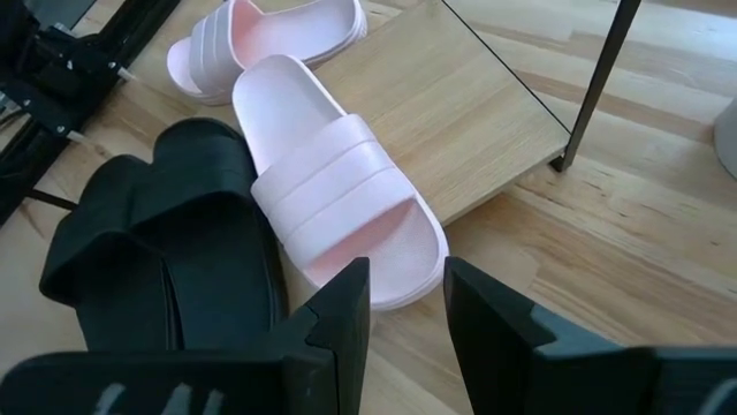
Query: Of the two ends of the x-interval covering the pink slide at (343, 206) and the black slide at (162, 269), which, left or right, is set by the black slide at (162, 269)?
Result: left
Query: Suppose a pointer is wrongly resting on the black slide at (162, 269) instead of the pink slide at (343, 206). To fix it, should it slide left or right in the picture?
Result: right
